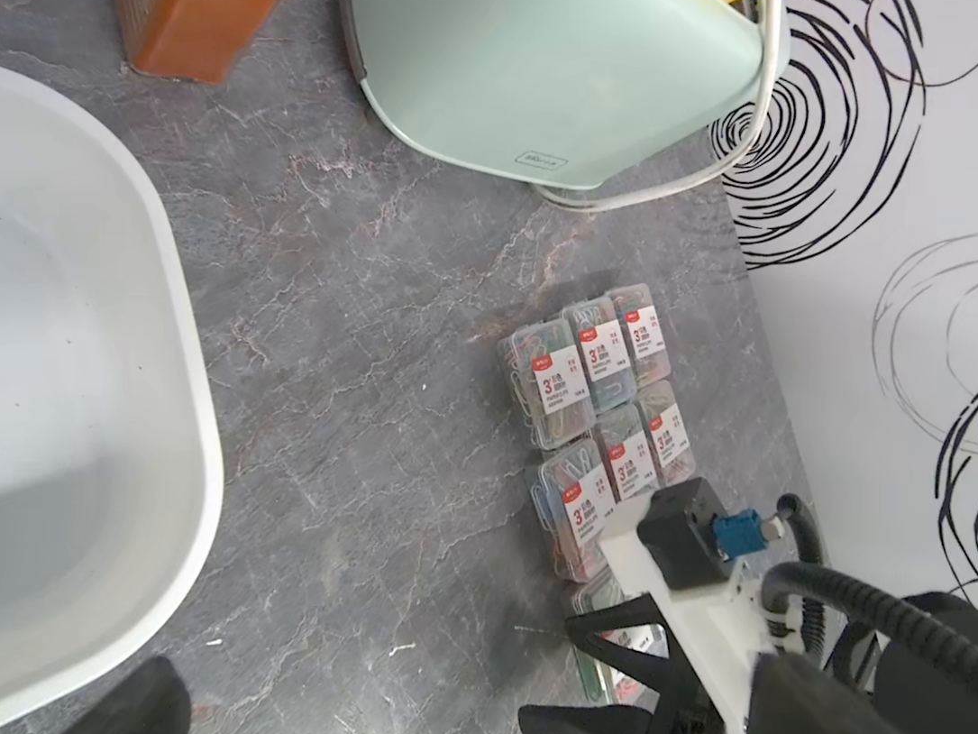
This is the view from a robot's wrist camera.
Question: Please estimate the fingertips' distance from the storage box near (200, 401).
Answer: 0.132 meters, roughly.

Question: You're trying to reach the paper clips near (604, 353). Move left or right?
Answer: Going by the photo, right.

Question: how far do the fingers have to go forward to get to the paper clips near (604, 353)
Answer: Approximately 0.299 meters.

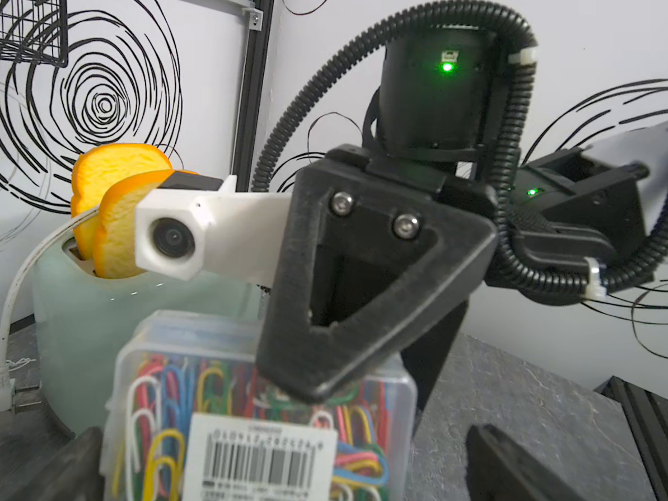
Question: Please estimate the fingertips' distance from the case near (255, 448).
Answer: 0.019 meters, roughly.

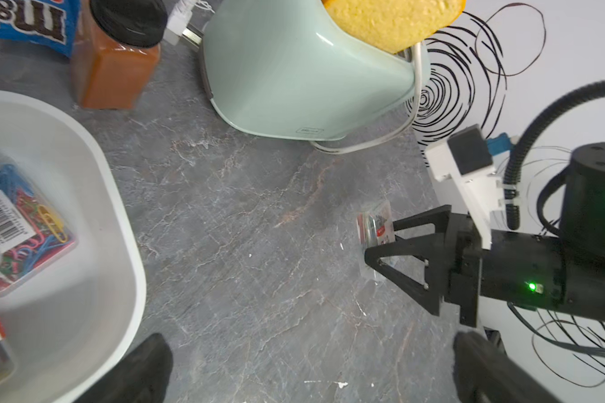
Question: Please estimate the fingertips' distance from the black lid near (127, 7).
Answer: 0.211 meters, roughly.

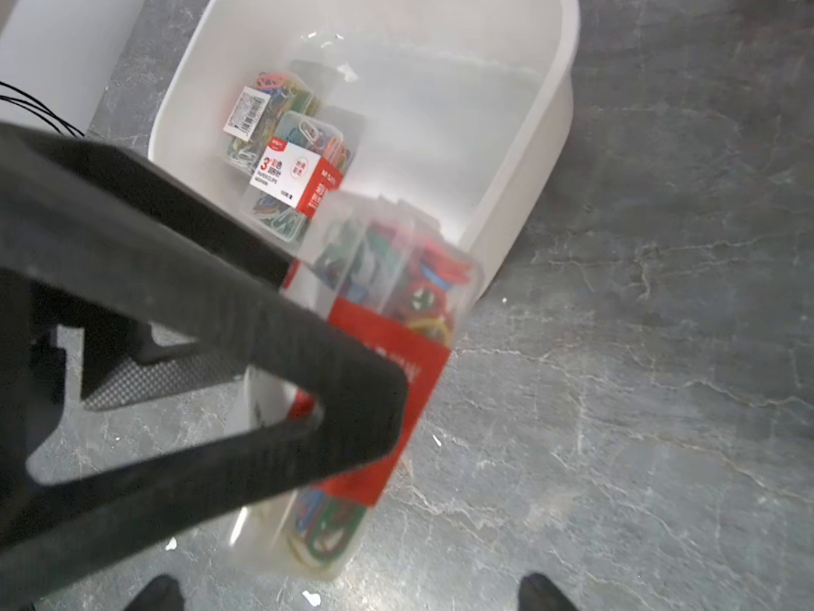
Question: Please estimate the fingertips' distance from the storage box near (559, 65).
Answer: 0.174 meters, roughly.

